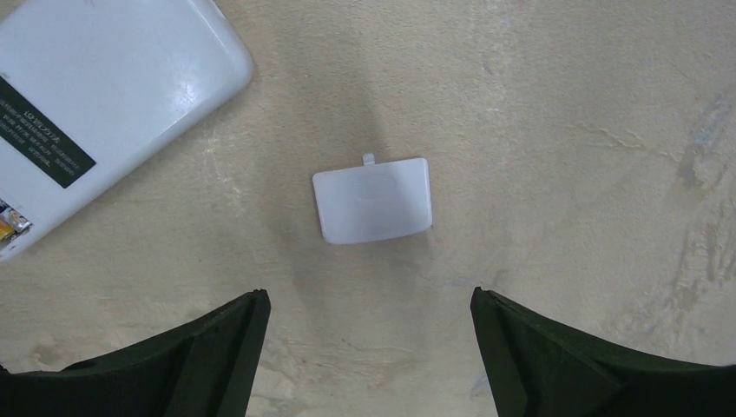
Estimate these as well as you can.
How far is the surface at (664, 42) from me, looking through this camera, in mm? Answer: 149 mm
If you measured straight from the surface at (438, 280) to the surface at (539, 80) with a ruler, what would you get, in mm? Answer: 102 mm
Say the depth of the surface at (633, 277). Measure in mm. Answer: 204 mm
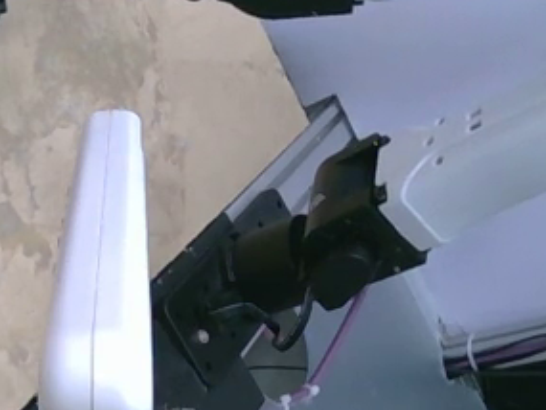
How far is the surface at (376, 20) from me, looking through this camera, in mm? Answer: 804 mm
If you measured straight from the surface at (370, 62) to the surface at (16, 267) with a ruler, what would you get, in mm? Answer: 479 mm
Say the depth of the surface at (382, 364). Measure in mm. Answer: 768 mm
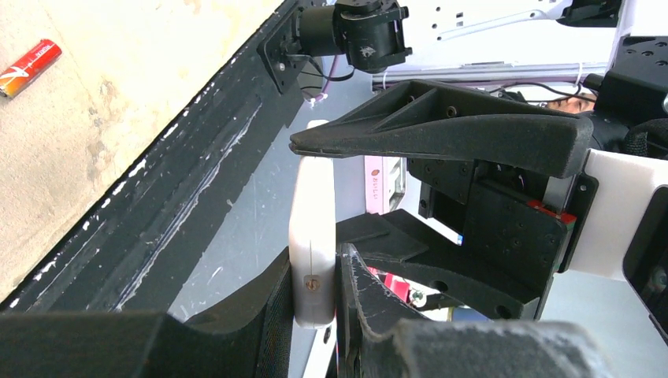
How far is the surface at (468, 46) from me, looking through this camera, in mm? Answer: 707 mm
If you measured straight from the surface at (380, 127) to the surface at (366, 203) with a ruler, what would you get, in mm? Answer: 698 mm
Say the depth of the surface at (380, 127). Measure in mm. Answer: 164 mm
